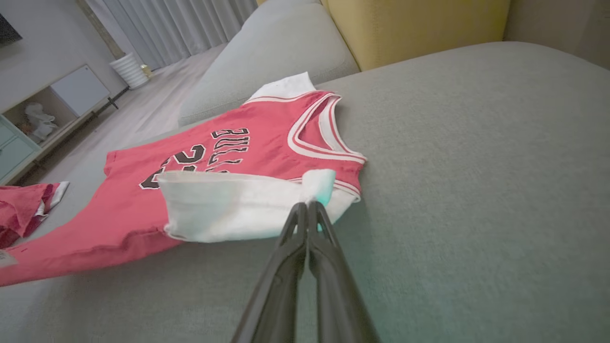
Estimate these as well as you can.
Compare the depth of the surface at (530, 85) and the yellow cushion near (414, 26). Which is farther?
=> the yellow cushion near (414, 26)
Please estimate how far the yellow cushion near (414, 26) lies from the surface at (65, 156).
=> 2780 millimeters
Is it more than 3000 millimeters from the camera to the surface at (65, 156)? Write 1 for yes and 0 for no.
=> 0
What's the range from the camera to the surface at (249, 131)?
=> 359 millimeters
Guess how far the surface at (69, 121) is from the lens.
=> 2123 millimeters
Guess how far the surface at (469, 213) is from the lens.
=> 196 millimeters
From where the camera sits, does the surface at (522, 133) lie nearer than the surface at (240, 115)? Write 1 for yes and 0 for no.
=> 1
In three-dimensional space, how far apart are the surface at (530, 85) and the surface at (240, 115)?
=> 406 millimeters
